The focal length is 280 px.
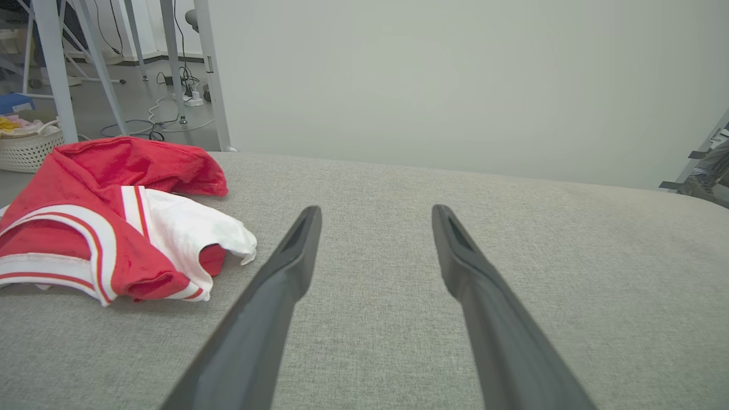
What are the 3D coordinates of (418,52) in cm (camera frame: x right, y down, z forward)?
(10.8, -31.0, 55.2)

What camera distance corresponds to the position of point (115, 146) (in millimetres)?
264

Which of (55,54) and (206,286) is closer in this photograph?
(206,286)

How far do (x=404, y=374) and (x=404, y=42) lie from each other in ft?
1.859

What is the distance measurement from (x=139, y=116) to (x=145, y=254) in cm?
171.2

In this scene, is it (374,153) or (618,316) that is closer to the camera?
(618,316)

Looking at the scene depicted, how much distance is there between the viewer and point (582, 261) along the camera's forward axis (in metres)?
0.287

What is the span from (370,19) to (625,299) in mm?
572

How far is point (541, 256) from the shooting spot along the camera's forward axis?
28.7cm

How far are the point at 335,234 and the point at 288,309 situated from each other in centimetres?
21.4

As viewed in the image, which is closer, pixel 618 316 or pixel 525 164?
pixel 618 316

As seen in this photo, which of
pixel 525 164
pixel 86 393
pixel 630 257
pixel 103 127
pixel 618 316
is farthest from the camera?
pixel 103 127

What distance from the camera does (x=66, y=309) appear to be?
20.0 cm

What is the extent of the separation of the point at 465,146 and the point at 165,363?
0.661 m

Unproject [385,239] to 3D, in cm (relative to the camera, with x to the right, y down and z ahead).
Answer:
(2.2, 3.6, 28.7)

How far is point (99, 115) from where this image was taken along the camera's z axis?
1427 mm

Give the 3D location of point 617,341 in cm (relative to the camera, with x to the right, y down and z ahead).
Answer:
(20.3, 11.0, 21.7)

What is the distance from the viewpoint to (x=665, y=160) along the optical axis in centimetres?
66.1

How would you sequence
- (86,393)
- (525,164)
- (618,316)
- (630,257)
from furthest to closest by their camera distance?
(525,164) > (630,257) > (618,316) > (86,393)

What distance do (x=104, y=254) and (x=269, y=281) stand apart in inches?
8.19

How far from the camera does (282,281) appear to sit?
7.5cm

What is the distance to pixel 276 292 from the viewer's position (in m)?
0.072

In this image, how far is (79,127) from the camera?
1287 millimetres
